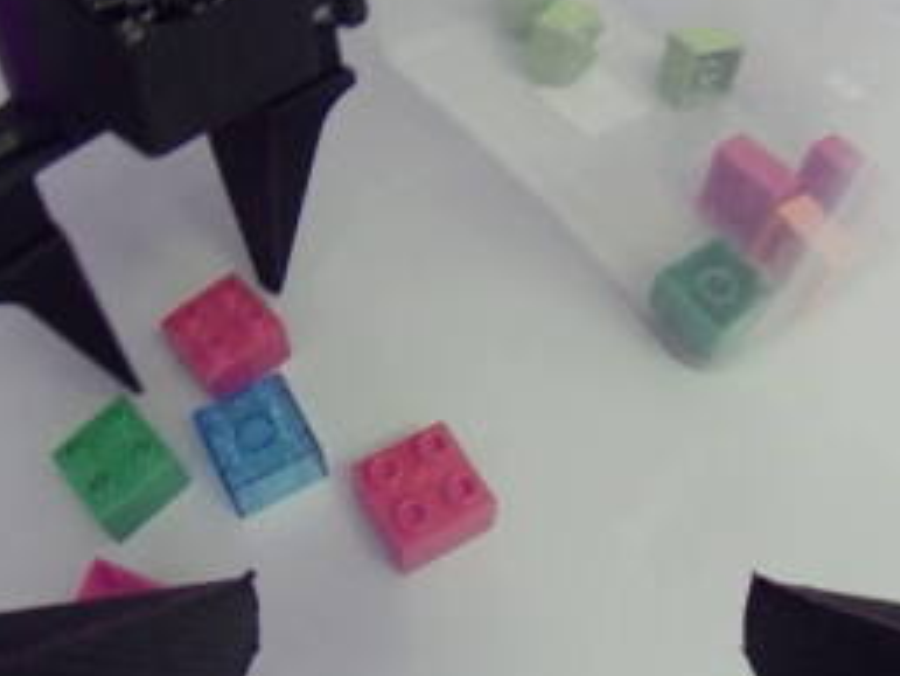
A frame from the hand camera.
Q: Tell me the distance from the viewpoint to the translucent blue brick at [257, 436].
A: 23.2 centimetres
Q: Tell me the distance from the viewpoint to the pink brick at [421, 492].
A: 22.7 centimetres
